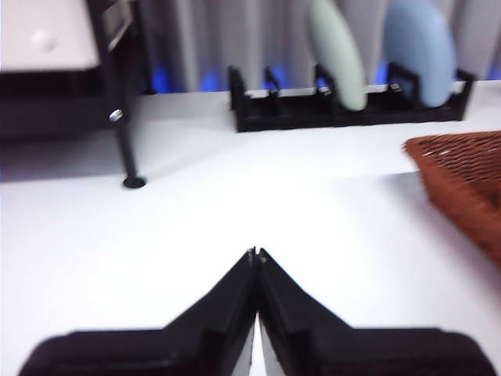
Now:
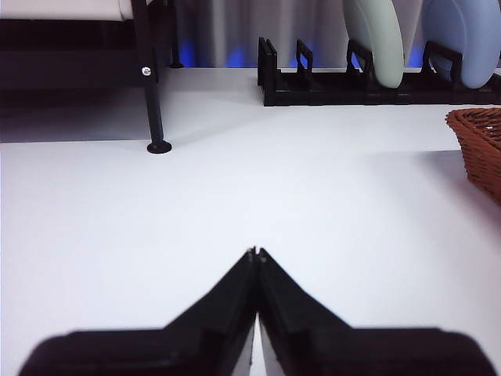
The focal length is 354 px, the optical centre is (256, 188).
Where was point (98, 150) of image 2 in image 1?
[72, 188]
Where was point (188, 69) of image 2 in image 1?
[162, 95]
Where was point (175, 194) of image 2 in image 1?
[150, 233]
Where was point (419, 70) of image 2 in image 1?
[382, 89]
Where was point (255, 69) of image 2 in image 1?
[228, 92]
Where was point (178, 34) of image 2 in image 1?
[150, 61]
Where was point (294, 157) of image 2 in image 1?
[266, 186]
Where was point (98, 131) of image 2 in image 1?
[72, 168]
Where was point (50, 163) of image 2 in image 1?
[25, 205]
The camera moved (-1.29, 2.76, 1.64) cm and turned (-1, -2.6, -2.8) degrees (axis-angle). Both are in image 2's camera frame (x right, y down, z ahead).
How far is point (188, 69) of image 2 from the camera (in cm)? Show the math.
Match in image 1: (162, 95)
Lens distortion: small
Without the rotation = (162, 95) rotated by (1, 2.6, 2.8) degrees = (183, 85)
Shift in y = 85 - 69 = 16 px
Pixels from centre = 85 - 188 = -103 px
Depth = (focal length * move down - pixels from centre * move ahead) / shift = (354 * 2.76 - (-103) * 1.64) / 16 = (977.04 - (-168.92)) / 16 = 1145.96 / 16 = 71.6 cm
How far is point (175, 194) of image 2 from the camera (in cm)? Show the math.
Match in image 1: (150, 233)
Lens distortion: small
Without the rotation = (150, 233) rotated by (1, 2.6, 2.8) degrees = (166, 221)
Shift in y = 221 - 194 = 27 px
Pixels from centre = 221 - 188 = 33 px
Depth = (focal length * move down - pixels from centre * move ahead) / shift = (354 * 2.76 - 33 * 1.64) / 27 = (977.04 - 54.12) / 27 = 922.92 / 27 = 34.2 cm
